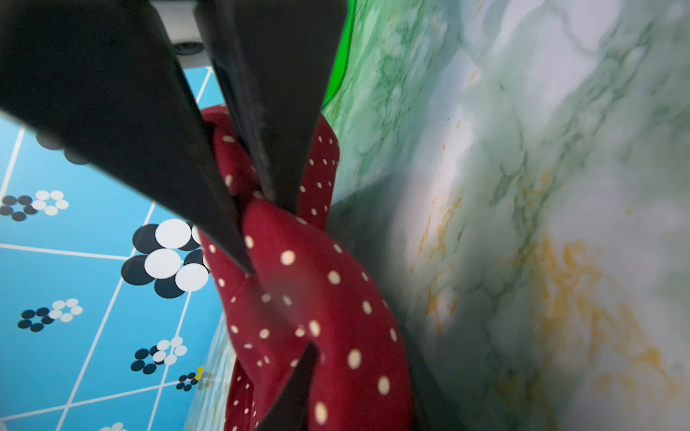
<question>The point at (614,233) vs the point at (464,119): is the first one nearer the camera?</question>
<answer>Yes.</answer>
<question>Say how far the point at (560,297) is from the point at (112,189).</question>
<answer>Around 618 millimeters.</answer>
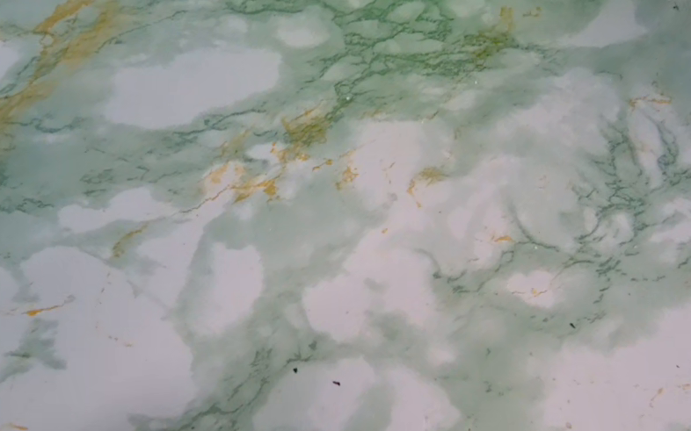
<question>The point at (289,63) vs the point at (22,118): is the first one nearer the camera?</question>
<answer>No.</answer>
<question>Say how far the point at (158,142) is from the point at (22,118).</question>
<answer>Around 59 millimeters.</answer>
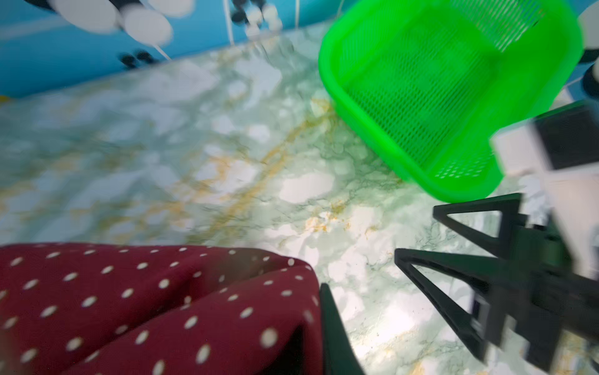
<question>Say how far the point at (222,90) is from the point at (429,149).</question>
<answer>Around 349 millimeters.</answer>
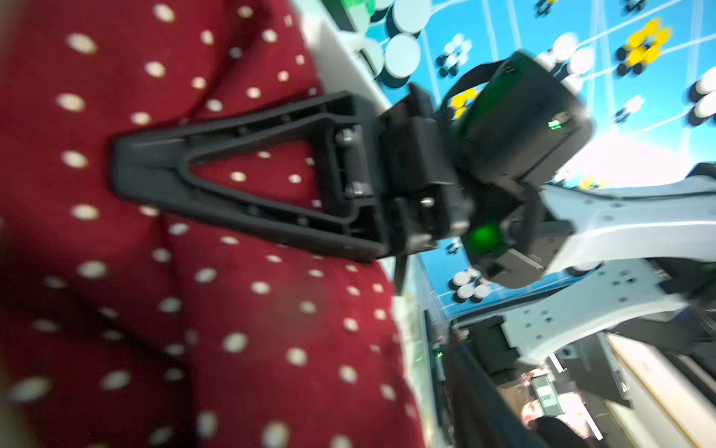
<question>Say how far the point at (196,26) is from the point at (528,121).</question>
<answer>Around 154 millimeters.</answer>
